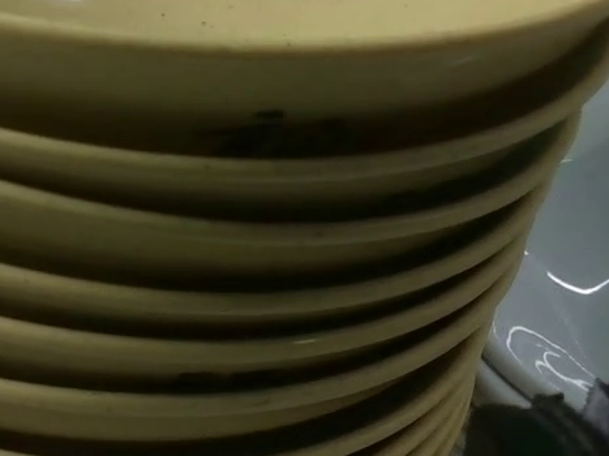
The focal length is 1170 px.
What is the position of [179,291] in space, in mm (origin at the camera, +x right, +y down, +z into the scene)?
(-21, 11, 196)

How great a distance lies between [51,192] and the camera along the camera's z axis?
183 millimetres

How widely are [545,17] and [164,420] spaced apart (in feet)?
0.307

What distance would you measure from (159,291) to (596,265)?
0.716 feet

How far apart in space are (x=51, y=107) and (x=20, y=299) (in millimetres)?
36

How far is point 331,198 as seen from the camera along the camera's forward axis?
7.81 inches

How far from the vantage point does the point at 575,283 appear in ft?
1.244

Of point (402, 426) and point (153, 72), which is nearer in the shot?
point (153, 72)

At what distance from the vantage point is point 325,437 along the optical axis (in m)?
0.231

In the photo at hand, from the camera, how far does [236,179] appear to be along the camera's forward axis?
182 mm

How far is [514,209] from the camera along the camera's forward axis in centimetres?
23.9

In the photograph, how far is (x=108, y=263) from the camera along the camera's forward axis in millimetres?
190

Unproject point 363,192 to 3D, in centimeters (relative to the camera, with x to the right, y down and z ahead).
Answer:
(1.0, -0.6, 20.0)

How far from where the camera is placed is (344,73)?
7.02 inches

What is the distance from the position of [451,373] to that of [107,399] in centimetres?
8.4

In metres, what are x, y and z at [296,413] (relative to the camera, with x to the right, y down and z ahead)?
(-0.002, 0.035, 0.224)

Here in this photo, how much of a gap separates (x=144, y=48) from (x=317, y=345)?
6.9cm

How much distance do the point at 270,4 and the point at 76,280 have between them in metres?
0.159

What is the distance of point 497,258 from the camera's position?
0.243 metres

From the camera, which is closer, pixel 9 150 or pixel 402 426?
pixel 9 150
